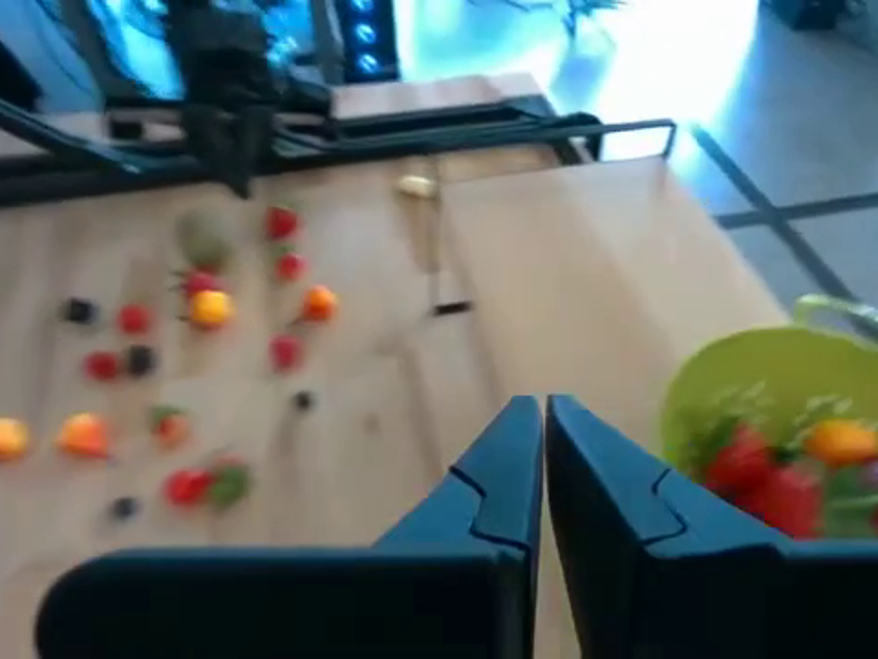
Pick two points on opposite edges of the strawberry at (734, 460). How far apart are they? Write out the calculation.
Real size ≈ 2.1 cm
Endpoints: (720, 450), (761, 478)
Size in pixels = √((761 − 720)² + (478 − 450)²) = 50 px
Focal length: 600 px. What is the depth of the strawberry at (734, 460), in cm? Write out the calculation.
Distance from the camera = focal length × real size ÷ size in pixels = 600 × 2.1 ÷ 50 = 25.2 cm
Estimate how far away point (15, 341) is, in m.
0.52
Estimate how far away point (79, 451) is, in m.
0.45
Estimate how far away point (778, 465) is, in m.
0.28
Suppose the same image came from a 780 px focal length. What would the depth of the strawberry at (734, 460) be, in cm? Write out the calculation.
Distance from the camera = focal length × real size ÷ size in pixels = 780 × 2.1 ÷ 50 = 32.8 cm
